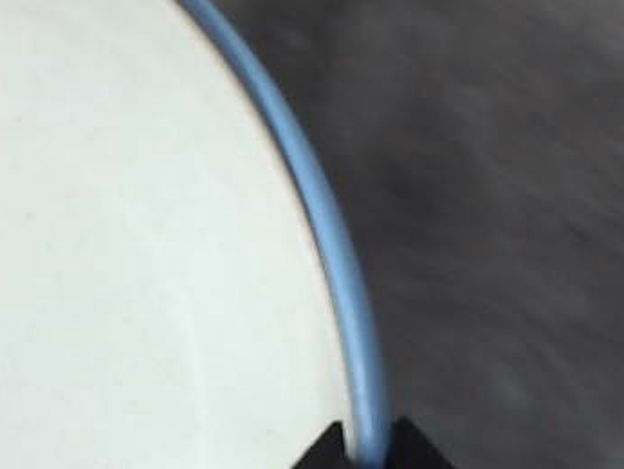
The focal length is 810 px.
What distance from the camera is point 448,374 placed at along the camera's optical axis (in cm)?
21.6

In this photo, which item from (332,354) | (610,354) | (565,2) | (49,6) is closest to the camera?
(332,354)

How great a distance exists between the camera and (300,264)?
122mm

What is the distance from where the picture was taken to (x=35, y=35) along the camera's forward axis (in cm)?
14.5

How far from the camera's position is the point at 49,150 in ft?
0.495

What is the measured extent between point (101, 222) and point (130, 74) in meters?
0.028

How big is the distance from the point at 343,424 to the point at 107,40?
72 mm

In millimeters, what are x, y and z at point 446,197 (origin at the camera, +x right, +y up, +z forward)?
(38, 11, 229)

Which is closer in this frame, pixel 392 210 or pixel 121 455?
pixel 121 455

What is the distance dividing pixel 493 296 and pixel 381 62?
0.082m

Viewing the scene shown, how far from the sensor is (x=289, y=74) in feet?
0.865

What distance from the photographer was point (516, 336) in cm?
21.1

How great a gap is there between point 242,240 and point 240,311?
0.038 ft

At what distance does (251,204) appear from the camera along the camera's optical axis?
0.126 m

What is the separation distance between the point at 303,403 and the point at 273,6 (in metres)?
0.179

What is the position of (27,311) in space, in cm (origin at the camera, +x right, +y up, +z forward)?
(-5.3, -1.4, 15.7)

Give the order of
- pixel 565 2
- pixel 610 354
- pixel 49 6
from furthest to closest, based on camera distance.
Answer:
pixel 565 2 > pixel 610 354 > pixel 49 6

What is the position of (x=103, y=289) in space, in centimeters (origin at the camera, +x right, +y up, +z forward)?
(-3.7, -1.0, 14.8)

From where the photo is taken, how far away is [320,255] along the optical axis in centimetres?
10.7

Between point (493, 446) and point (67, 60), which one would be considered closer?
point (67, 60)

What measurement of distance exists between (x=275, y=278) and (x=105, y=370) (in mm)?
43

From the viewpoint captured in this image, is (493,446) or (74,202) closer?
(74,202)

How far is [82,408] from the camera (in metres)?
0.152
